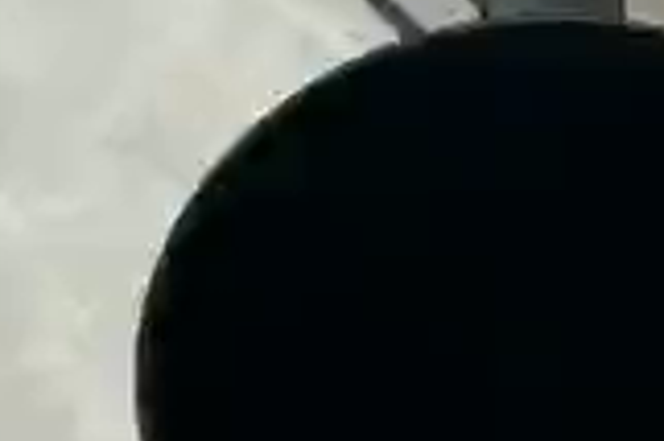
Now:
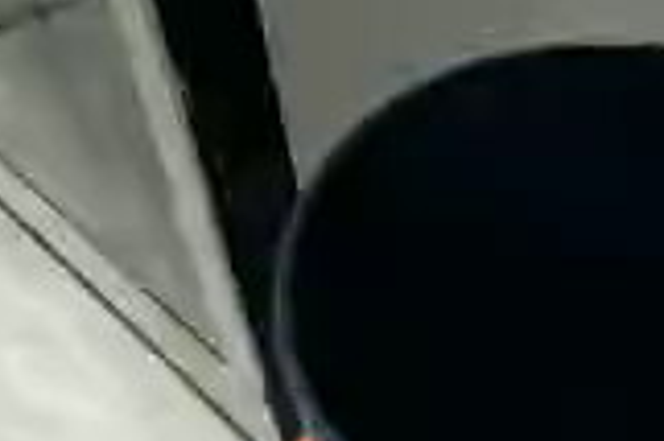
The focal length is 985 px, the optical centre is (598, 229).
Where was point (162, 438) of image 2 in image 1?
hidden
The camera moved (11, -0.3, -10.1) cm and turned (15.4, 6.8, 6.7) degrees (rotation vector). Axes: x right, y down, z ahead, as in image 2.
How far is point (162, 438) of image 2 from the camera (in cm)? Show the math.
In image 1: hidden, so can't triangulate
Depth: about 41.4 cm
